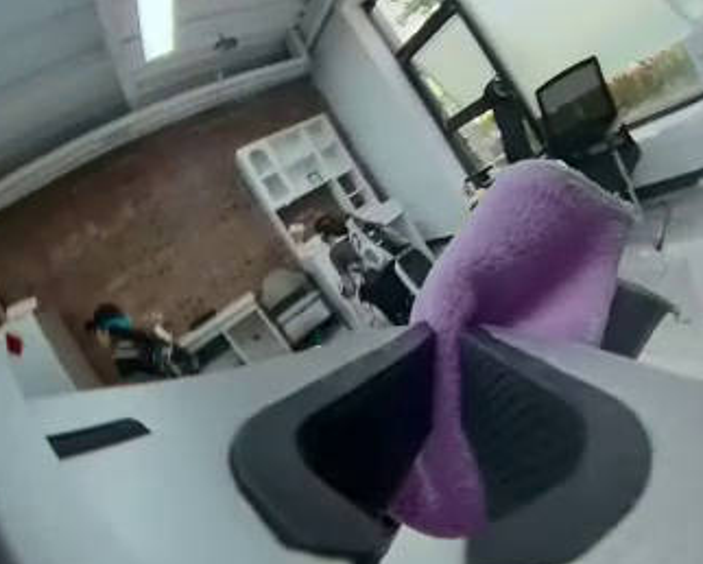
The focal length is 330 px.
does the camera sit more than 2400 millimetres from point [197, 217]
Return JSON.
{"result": true}
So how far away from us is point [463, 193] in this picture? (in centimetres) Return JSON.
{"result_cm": 296.3}
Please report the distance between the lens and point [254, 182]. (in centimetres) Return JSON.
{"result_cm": 316.7}
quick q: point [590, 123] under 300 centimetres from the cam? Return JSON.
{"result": true}
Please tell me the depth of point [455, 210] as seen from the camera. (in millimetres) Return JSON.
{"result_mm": 3151}
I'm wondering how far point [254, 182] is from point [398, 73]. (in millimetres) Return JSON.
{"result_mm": 1771}
